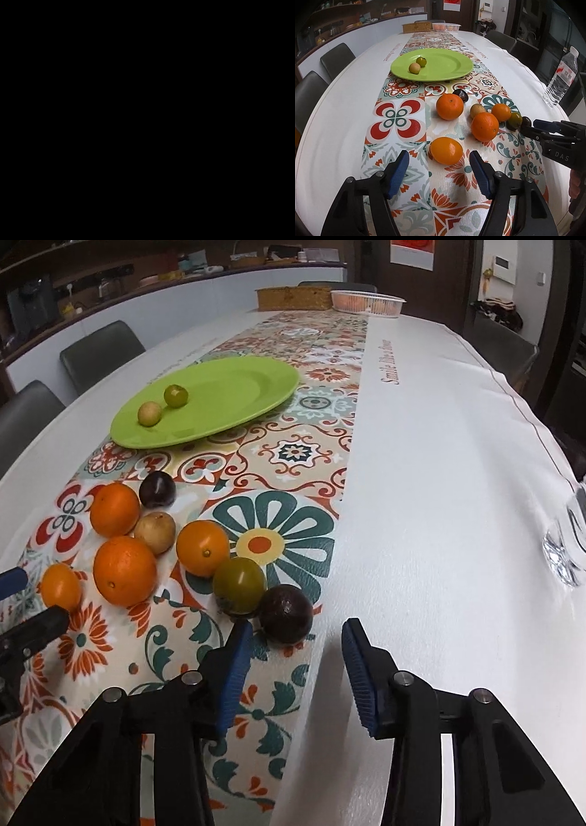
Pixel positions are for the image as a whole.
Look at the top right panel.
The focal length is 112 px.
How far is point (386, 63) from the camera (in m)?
0.307
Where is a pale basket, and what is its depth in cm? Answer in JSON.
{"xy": [446, 27], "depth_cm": 71.0}
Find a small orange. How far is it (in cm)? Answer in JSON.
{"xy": [446, 151], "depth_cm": 11.9}
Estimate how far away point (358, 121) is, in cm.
17.1
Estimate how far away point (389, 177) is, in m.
0.073
